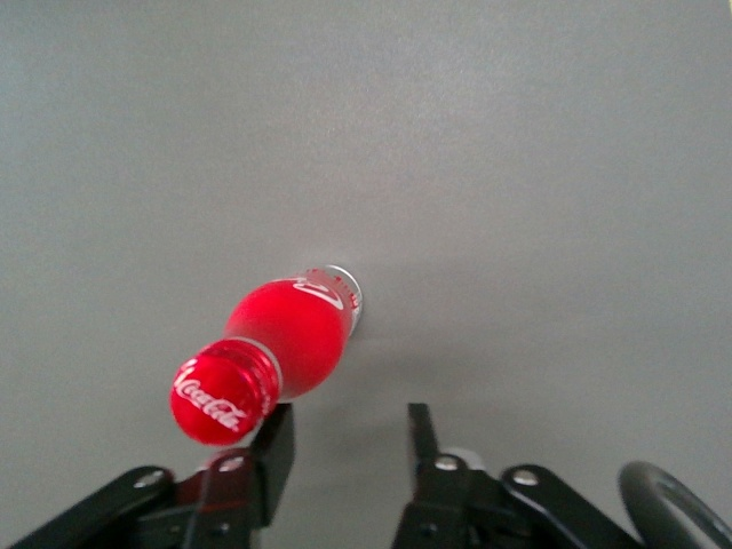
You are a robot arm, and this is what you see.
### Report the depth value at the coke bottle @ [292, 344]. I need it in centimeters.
14.9 centimeters

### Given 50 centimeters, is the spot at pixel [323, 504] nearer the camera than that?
yes

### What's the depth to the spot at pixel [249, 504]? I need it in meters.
0.105 meters

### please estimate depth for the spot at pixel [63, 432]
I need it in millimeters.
315 millimeters

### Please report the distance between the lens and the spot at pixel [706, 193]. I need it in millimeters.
285 millimeters

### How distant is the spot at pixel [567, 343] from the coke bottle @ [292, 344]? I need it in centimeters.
21.9 centimeters

